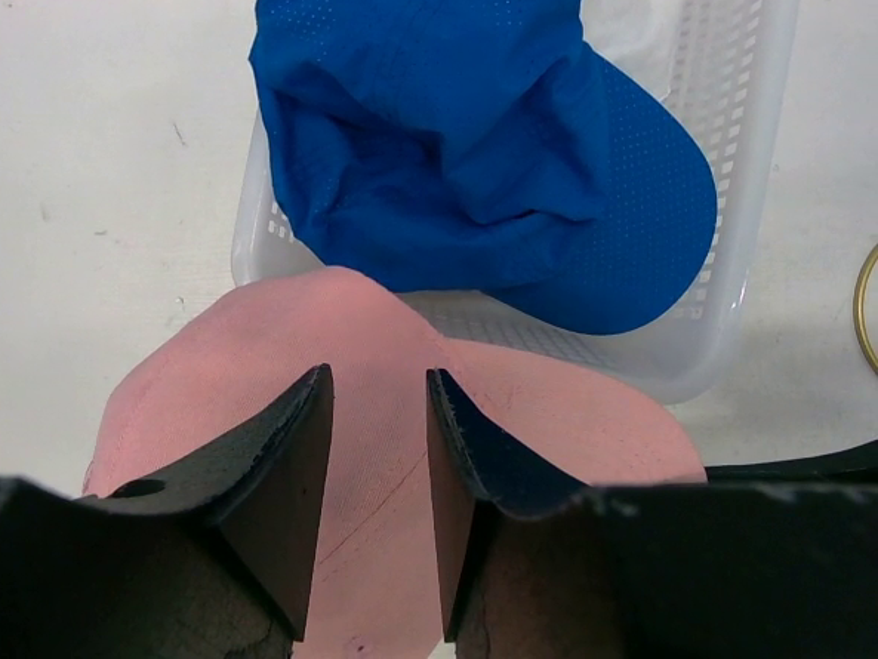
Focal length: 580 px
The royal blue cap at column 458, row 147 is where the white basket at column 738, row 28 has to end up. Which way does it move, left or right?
left

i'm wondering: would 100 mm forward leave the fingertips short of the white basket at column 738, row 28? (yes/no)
yes

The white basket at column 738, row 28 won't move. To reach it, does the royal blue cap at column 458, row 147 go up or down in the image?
up

